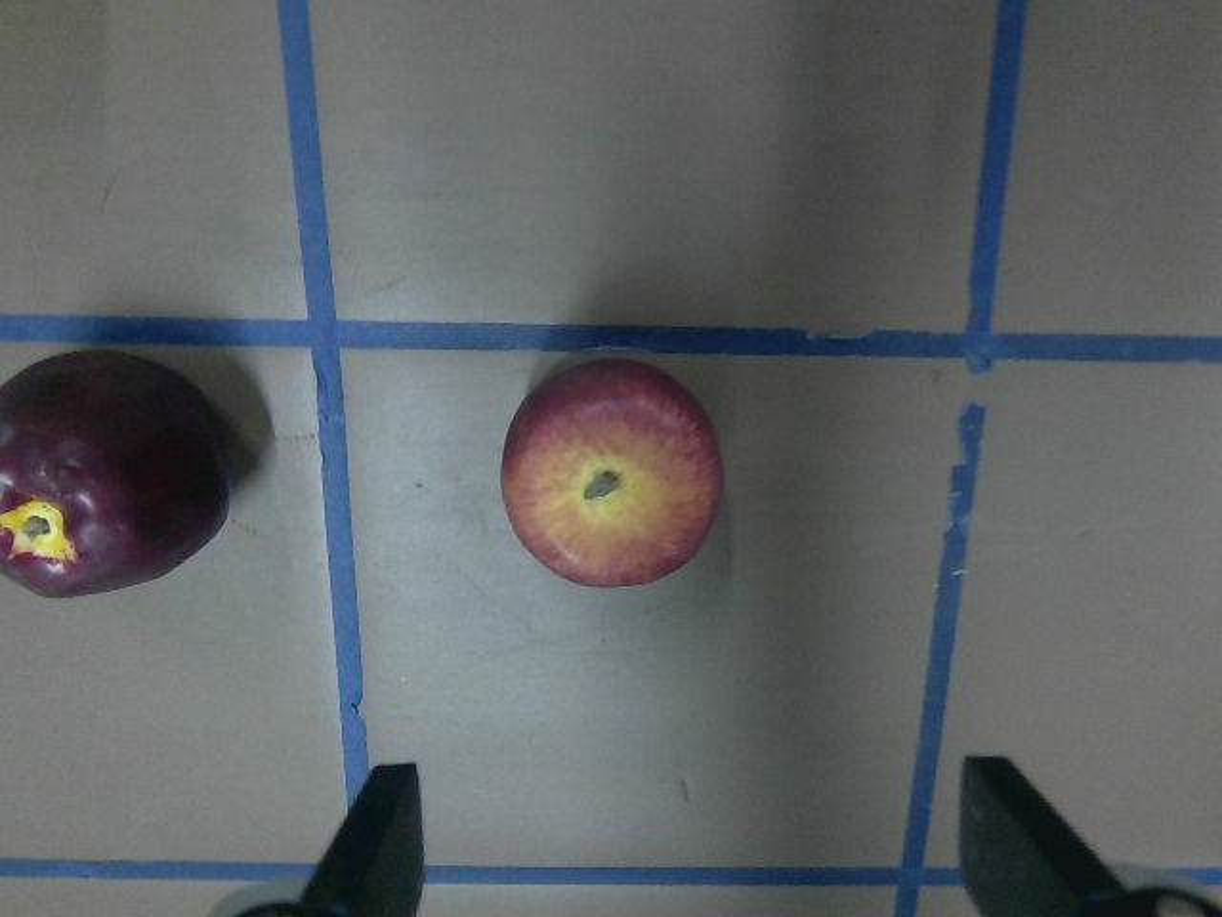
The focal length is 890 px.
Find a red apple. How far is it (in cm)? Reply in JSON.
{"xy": [613, 457], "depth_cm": 27.3}
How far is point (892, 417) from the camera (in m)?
0.33
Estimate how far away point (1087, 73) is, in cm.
29.9
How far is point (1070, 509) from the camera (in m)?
0.34
